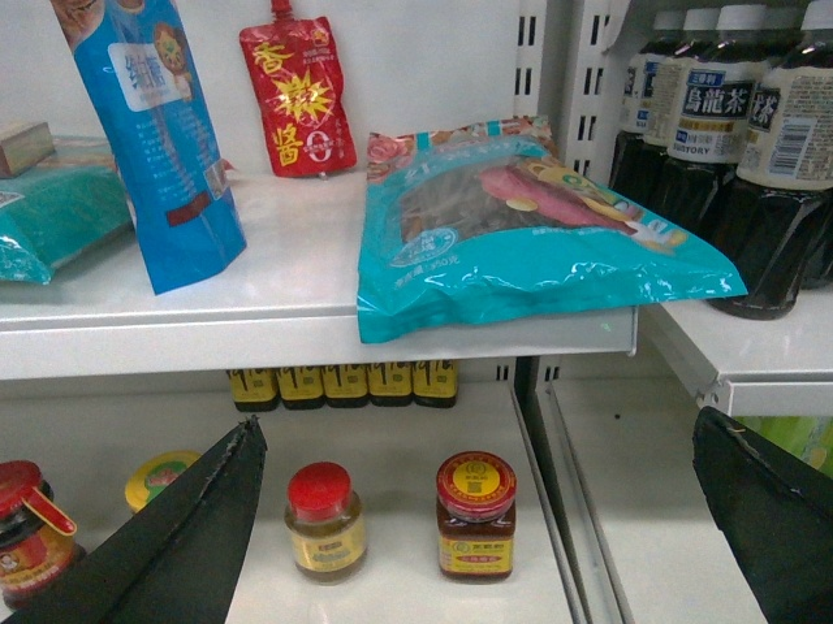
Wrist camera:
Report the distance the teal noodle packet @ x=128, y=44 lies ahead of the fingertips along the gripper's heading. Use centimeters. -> About 24.9 centimeters
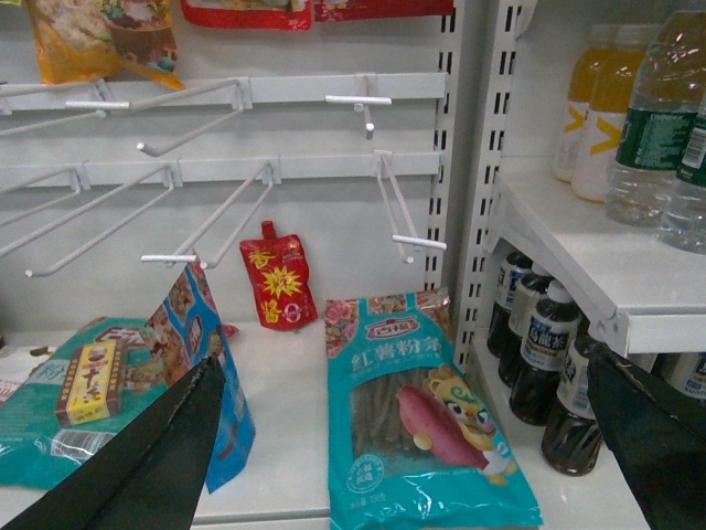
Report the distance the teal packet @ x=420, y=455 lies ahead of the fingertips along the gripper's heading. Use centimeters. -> About 22.7 centimeters
